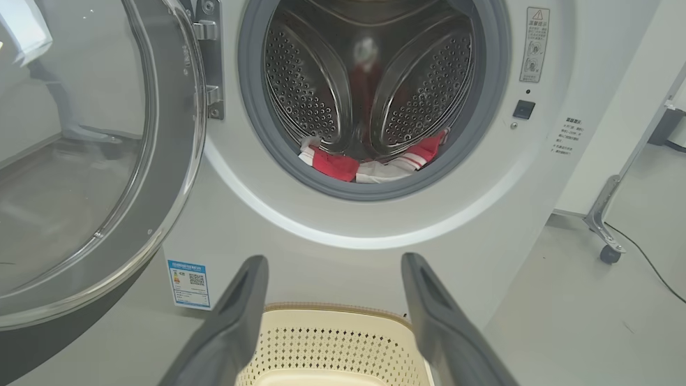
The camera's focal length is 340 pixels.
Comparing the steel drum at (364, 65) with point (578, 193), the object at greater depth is point (578, 193).
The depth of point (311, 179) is 45.6 centimeters.
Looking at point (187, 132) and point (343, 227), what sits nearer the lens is point (187, 132).
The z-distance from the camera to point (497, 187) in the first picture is 45.6 centimeters.
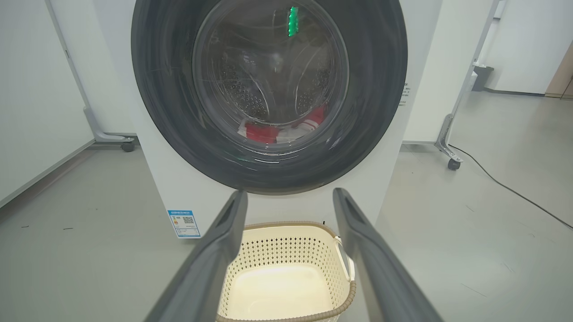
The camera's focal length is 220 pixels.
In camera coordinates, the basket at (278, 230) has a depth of 49.7 centimeters.
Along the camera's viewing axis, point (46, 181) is 71.3 centimeters out.
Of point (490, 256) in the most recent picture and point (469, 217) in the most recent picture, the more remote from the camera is point (469, 217) in the most recent picture.
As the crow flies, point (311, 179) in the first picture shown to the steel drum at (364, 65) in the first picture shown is 35.6 centimeters.
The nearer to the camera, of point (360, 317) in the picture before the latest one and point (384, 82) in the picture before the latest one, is point (360, 317) in the picture before the latest one.
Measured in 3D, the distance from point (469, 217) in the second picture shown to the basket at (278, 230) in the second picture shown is 80.0 centimeters.
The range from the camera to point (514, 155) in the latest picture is 127.8 centimeters.
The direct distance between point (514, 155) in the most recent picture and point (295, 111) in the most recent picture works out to 157.4 centimeters.
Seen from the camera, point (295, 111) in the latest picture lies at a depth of 48.3 centimeters.
